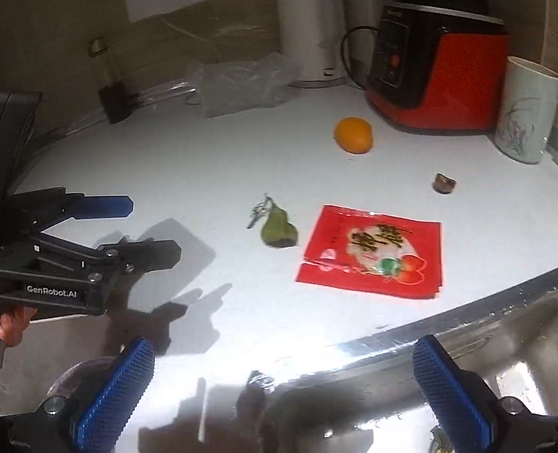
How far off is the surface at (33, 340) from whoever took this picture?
~30.6 cm

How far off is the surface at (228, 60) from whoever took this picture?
~68.1 cm

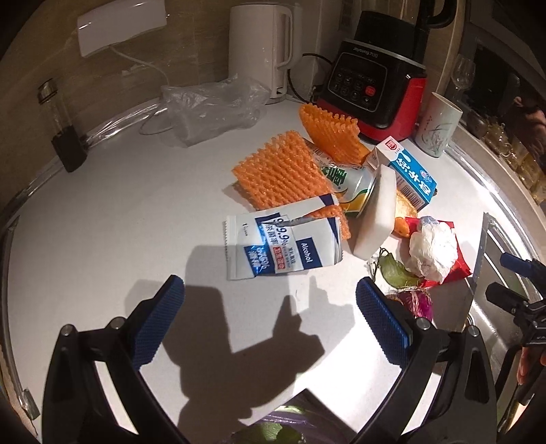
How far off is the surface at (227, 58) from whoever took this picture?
~42.7 cm

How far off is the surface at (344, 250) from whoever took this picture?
~21.4 cm

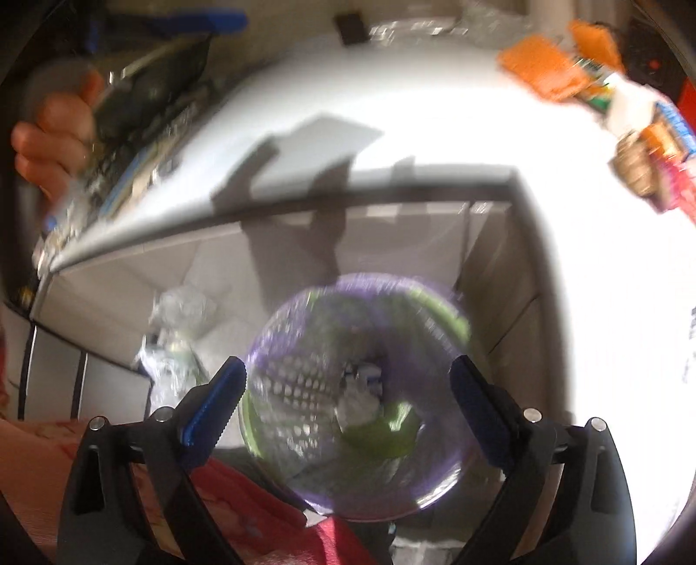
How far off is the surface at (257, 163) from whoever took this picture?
~21.4 cm

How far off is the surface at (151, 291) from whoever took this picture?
~128.9 cm

